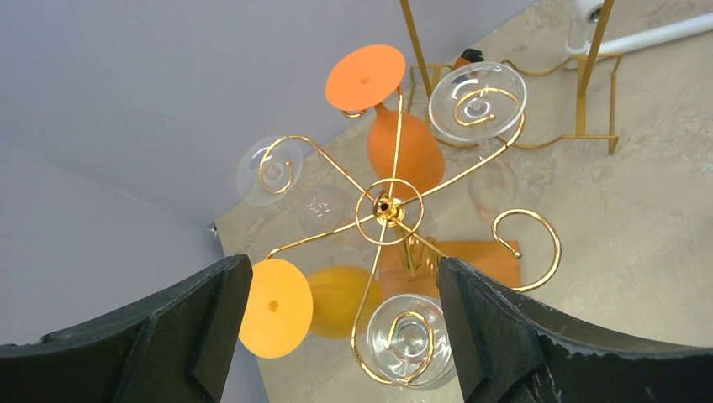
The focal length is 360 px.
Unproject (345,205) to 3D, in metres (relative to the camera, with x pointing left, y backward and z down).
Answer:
(0.029, -0.673, 0.004)

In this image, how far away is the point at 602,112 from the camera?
1.892 feet

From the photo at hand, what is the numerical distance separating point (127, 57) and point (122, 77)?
3.1 centimetres

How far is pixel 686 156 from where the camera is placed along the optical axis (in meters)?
0.51

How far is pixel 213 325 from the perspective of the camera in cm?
10.9

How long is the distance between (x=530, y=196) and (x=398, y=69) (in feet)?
1.20

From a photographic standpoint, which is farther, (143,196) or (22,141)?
(143,196)

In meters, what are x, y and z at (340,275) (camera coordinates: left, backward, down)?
(0.020, -0.374, 0.075)

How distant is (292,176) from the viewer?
0.32 metres

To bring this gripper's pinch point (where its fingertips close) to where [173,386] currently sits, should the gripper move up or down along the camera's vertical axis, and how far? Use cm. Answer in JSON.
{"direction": "down", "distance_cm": 2.0}

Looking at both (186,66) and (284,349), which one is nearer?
(284,349)

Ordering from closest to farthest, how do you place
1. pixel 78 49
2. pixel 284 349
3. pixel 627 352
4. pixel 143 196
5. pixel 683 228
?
pixel 627 352 → pixel 284 349 → pixel 78 49 → pixel 683 228 → pixel 143 196

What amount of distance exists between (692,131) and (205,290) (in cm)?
68.5

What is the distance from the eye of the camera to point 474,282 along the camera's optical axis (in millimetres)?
107

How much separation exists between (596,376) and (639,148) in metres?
0.63

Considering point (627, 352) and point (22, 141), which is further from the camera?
point (22, 141)

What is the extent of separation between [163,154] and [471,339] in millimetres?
632

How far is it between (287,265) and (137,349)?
219 mm

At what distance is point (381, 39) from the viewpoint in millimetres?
618

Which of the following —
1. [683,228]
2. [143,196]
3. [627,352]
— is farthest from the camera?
[143,196]

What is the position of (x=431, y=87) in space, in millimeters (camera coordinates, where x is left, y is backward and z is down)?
(-122, -624, -199)

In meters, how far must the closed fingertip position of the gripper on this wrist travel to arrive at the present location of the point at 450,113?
0.18

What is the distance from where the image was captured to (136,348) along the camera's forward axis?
0.237 ft

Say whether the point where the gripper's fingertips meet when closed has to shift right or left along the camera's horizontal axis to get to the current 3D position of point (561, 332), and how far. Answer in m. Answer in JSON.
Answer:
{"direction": "right", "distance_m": 0.047}

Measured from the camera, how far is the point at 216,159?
0.67 metres

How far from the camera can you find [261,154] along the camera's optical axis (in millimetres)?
328

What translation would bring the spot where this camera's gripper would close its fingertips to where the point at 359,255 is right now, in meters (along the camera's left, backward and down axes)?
(-0.005, -0.487, 0.068)
